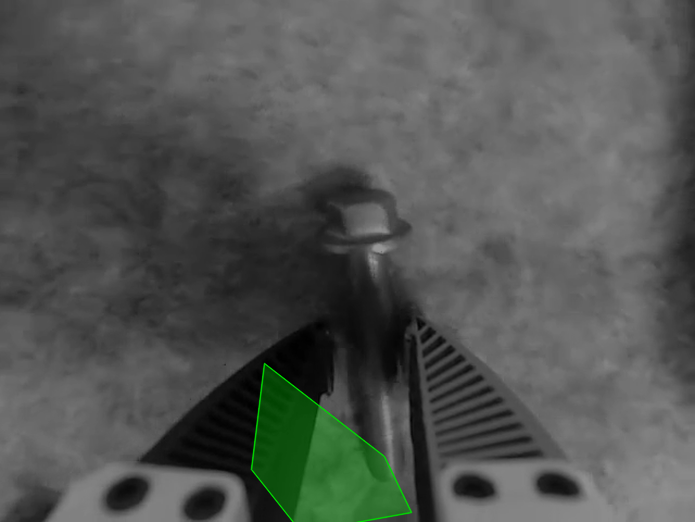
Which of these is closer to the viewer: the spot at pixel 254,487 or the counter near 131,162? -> The spot at pixel 254,487
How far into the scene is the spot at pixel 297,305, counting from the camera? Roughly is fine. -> 128 millimetres
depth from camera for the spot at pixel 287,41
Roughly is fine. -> 115 millimetres
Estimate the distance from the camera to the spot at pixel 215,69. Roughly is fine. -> 115 millimetres
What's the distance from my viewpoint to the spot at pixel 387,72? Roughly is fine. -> 118 millimetres
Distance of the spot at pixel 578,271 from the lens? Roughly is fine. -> 133 millimetres
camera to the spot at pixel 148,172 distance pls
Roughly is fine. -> 118 millimetres
